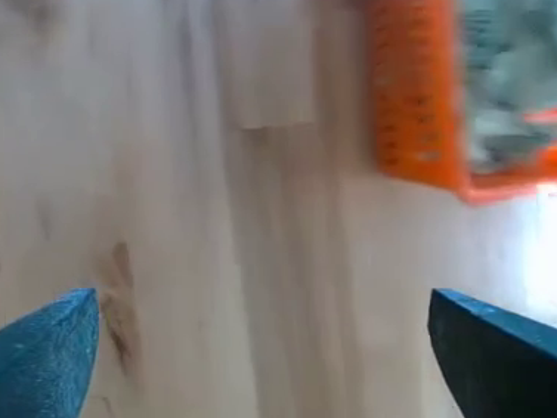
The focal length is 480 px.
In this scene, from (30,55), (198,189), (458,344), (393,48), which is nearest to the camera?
(458,344)

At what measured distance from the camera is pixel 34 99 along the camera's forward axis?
0.525ft

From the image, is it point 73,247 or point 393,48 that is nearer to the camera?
point 73,247

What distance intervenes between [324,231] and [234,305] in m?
0.052

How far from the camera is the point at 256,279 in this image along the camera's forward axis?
200 millimetres

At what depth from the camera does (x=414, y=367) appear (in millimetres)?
239

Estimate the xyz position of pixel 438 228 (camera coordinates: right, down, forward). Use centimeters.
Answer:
(7.8, 1.0, 24.8)

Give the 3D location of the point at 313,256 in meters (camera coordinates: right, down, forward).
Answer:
(0.015, 0.021, 0.213)

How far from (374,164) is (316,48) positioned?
2.32 inches

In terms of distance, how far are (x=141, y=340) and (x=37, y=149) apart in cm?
7.9

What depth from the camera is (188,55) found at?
0.188 meters

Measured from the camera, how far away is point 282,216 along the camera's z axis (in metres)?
0.206

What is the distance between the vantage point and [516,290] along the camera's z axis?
273 mm

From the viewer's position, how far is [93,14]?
0.559 feet

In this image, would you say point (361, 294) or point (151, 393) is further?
point (361, 294)

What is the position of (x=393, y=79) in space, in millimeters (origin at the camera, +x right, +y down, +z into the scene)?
(48, -55, 214)

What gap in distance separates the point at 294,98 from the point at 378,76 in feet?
0.138

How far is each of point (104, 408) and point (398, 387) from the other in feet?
0.453

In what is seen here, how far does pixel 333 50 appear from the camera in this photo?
220 mm

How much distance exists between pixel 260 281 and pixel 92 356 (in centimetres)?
10.7

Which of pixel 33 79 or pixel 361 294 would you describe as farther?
pixel 361 294

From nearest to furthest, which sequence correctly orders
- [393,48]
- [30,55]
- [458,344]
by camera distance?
1. [458,344]
2. [30,55]
3. [393,48]

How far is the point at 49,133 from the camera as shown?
0.162 m
